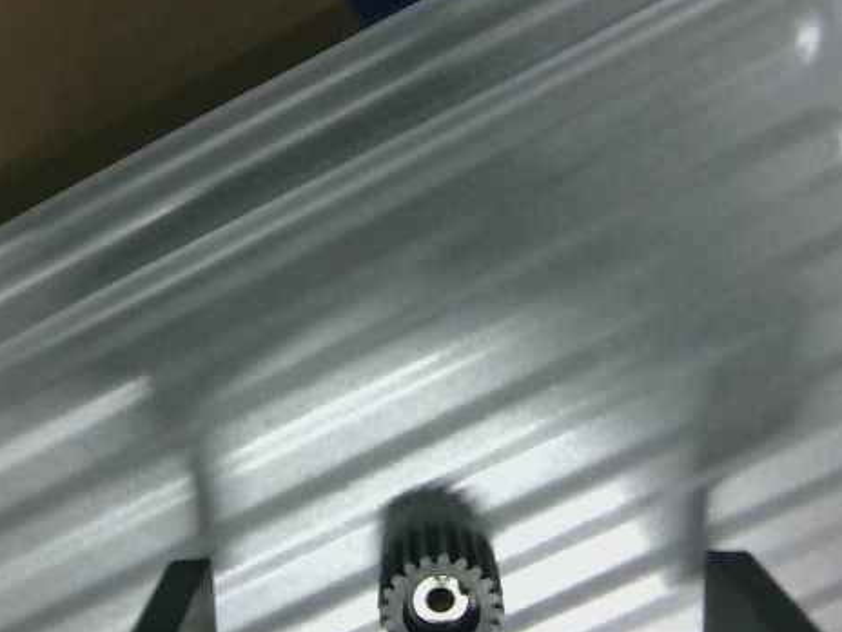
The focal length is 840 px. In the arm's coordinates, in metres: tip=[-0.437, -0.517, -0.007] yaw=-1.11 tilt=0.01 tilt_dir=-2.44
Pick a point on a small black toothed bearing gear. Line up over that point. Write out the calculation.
Small black toothed bearing gear: pixel (438, 596)
Spot straight below the gripper: (454, 578)
Error right in the image: about -0.004 m
Error up in the image: about 0.002 m
Image right, in the arm's axes = (cos(yaw), sin(yaw)) = (cos(-1.11), sin(-1.11)) = (0.445, -0.896)
Image up, in the arm's axes = (-sin(yaw), cos(yaw)) = (0.896, 0.445)
Move = error right * image right + error up * image up = -0.004 * (0.445, -0.896) + 0.002 * (0.896, 0.445) = (0.000, 0.004) m
Goal = tip + move = (-0.437, -0.517) + (0.000, 0.004) = (-0.437, -0.513) m
Distance to move = sqrt(0.000^2 + 0.004^2) = 0.004 m
Lined up to begin with (within 0.02 m)? 0.004 < 0.02, so yes
